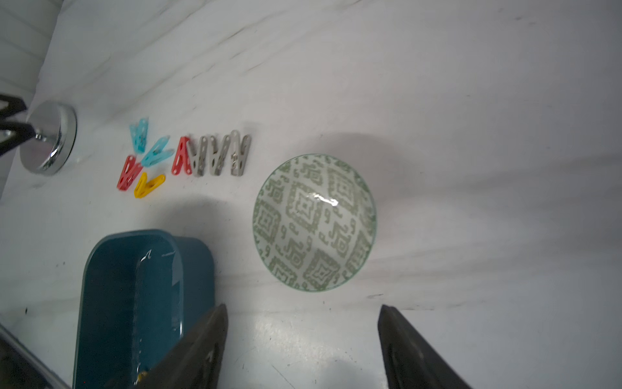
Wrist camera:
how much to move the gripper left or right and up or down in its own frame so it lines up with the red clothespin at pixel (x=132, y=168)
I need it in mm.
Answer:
left 287; down 37
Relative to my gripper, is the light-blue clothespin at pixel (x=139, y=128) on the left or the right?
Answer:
left
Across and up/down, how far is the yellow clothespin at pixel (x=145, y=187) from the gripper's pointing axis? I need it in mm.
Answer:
left 257; down 59
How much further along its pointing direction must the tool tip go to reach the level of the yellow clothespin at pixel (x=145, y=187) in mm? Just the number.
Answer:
254
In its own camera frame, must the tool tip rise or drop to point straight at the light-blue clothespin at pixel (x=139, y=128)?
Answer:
up
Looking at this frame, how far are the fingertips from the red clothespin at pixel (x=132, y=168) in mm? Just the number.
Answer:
401
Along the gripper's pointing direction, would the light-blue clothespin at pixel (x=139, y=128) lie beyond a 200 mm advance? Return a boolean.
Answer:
True
